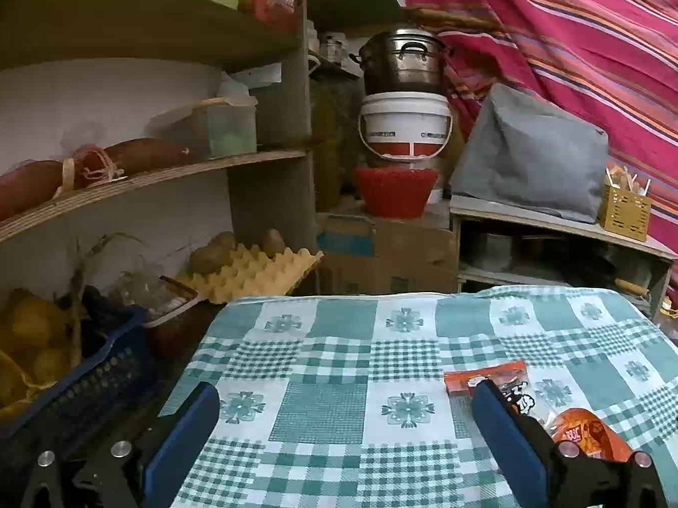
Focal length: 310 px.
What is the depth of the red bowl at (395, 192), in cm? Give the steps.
Physical size ≈ 18.4 cm
Edge pixels: (359, 190), (429, 194)
Size in pixels = sqrt((429 - 359)^2 + (194 - 190)^2) = 70 px
Depth = focal length * physical size / size in pixels = 310 * 18.4 / 70 = 81.5 cm
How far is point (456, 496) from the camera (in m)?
0.183
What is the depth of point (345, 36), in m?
0.909
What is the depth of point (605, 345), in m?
0.309
